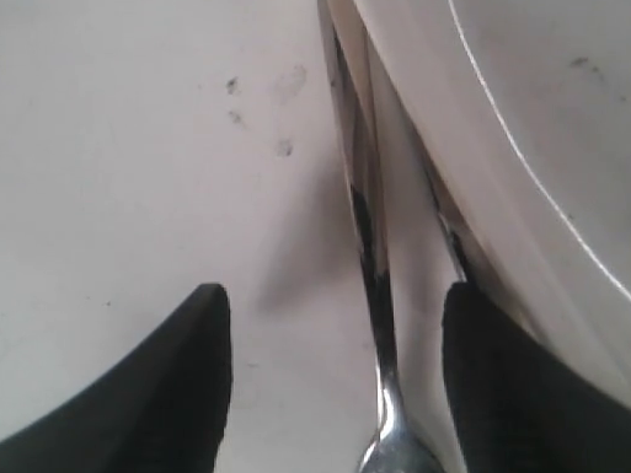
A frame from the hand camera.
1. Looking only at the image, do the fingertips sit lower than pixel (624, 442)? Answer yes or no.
No
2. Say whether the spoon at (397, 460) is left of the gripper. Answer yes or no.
No
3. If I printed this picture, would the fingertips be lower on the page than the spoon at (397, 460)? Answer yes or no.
No
